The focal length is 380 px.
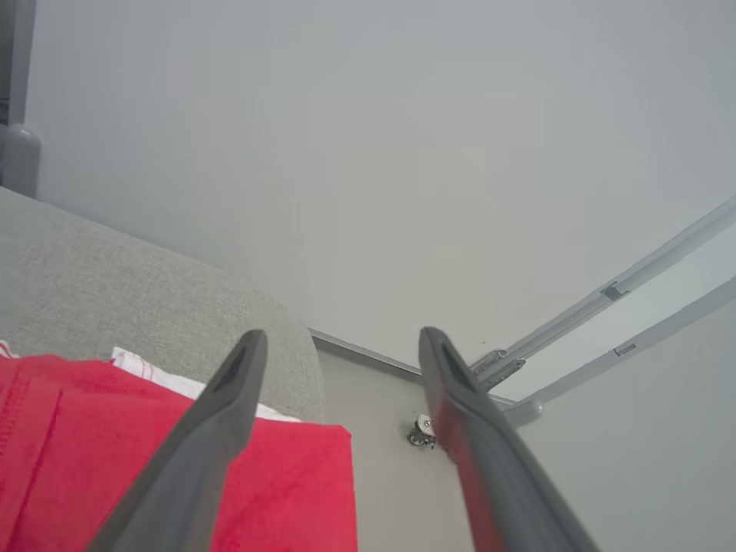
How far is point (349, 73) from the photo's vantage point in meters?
0.464

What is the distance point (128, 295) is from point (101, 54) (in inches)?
13.63

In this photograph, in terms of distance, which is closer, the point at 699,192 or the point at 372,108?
the point at 372,108

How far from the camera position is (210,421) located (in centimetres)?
7.1

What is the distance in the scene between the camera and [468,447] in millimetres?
77

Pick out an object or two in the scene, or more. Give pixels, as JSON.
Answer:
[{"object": "small caster", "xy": [418, 433]}]

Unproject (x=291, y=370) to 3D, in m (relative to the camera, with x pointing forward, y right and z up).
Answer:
(0.310, -0.065, -0.080)

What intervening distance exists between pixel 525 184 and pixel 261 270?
431mm

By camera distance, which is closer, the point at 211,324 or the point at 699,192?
the point at 211,324

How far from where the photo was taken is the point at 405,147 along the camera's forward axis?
527 millimetres

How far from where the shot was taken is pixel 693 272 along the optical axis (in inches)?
27.02

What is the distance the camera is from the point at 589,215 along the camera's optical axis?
0.618 metres

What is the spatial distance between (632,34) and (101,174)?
687mm

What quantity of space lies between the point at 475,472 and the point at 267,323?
0.917 ft

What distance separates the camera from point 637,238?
2.139ft

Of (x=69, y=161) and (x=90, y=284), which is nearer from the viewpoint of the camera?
(x=90, y=284)

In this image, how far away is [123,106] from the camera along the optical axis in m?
0.457

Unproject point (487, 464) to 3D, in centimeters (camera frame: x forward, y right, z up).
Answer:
(7.1, 2.3, -3.6)
